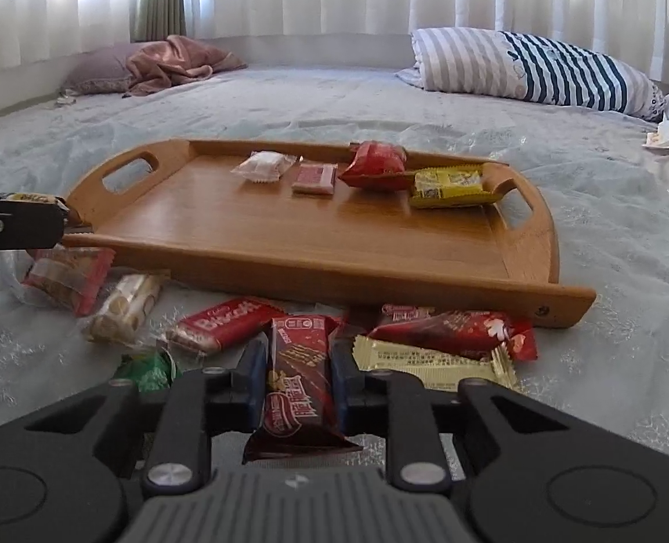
**Question:** Tell me the distance from the viewpoint to the surface at <574, 24>.
**Answer:** 1334 millimeters

**Question:** How far off is the bed at <14, 356> from the surface at <39, 365>? If it isn't there, say "skip".
**Answer:** 21 millimeters

**Question:** For this image, determine the depth of the surface at <434, 17>.
**Answer:** 1456 millimeters

